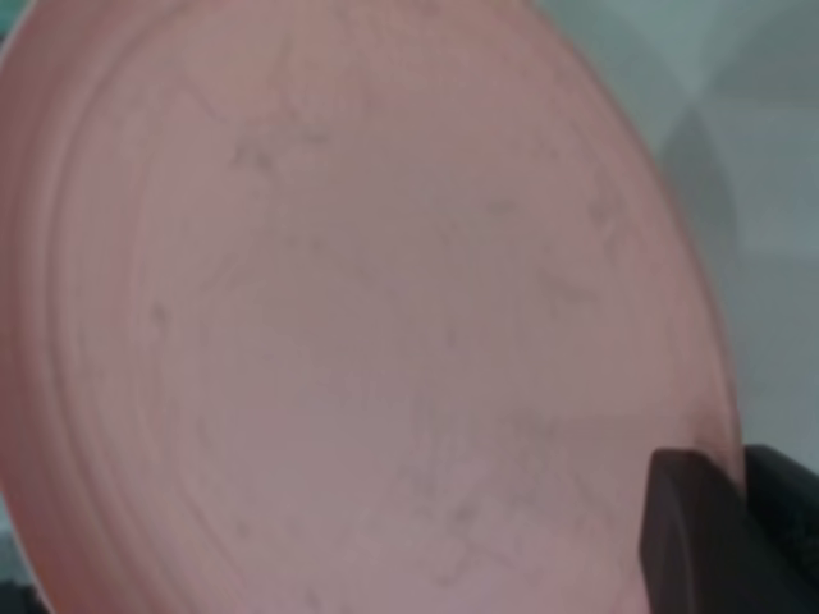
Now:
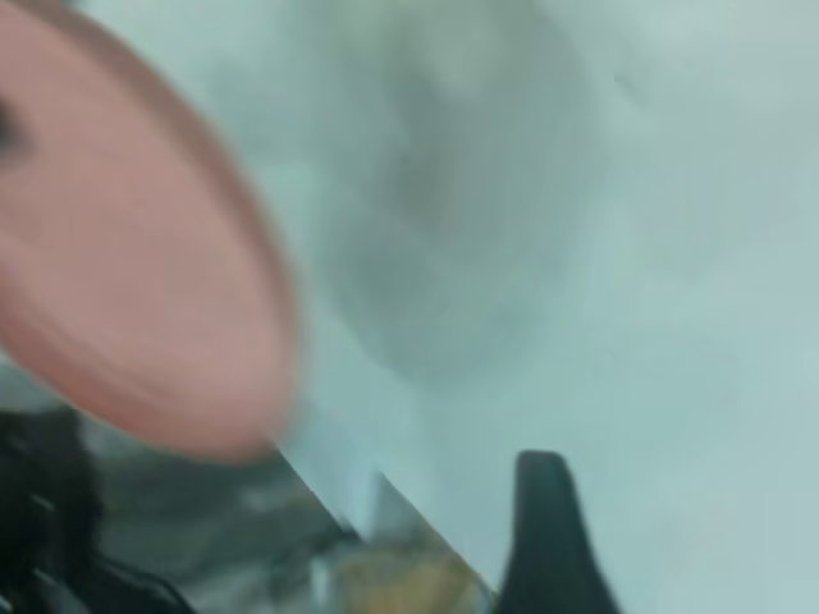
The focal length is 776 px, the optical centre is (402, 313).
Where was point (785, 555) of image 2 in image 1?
out of view
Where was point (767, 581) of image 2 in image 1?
out of view
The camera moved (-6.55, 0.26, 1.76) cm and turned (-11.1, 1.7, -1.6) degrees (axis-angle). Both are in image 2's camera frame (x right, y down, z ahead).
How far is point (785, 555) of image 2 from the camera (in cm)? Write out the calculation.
Same point in image 1: out of view, so can't triangulate
Estimated depth ≈ 24.2 cm
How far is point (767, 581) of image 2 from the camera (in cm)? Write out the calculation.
Same point in image 1: out of view, so can't triangulate
Estimated depth ≈ 24.8 cm
